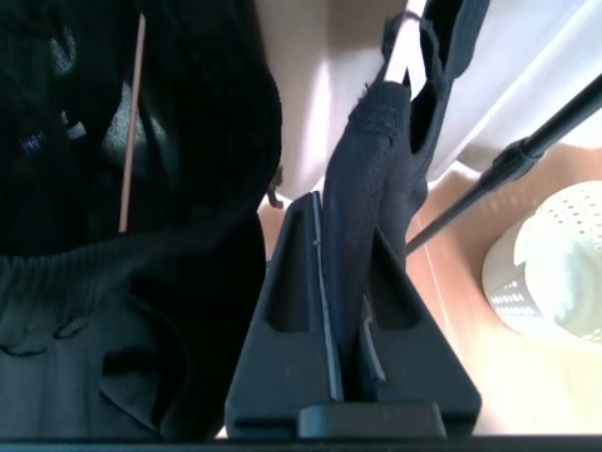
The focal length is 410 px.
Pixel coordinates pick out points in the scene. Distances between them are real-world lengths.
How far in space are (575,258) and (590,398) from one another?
384 mm

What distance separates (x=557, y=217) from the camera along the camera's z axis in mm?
1113

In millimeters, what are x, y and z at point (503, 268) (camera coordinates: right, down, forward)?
(502, 104, 1013)

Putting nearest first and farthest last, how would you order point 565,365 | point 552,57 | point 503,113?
point 552,57, point 503,113, point 565,365

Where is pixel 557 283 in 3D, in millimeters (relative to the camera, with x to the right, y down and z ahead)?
(748, 167, 1190)

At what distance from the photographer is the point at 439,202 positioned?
4.027 ft

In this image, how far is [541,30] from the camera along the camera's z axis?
613 millimetres

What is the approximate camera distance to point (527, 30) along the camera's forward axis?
0.603 meters

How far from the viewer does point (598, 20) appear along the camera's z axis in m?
0.587

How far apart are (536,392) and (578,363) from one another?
15.1cm

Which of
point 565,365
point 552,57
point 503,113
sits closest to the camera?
point 552,57

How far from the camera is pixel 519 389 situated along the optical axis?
1.117m

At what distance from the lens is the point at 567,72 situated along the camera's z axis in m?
0.699

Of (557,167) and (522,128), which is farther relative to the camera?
(557,167)

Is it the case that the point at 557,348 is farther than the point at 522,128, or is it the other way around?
the point at 557,348

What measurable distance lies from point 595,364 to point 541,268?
0.975 feet

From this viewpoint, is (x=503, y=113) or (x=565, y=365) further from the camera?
(x=565, y=365)

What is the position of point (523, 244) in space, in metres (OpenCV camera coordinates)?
(0.504, 0.041, 0.925)

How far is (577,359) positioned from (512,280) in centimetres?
41.4

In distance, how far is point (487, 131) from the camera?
2.977 ft

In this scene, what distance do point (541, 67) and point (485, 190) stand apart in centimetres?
36.1

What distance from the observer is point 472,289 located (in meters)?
1.196

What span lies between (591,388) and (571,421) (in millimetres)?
108
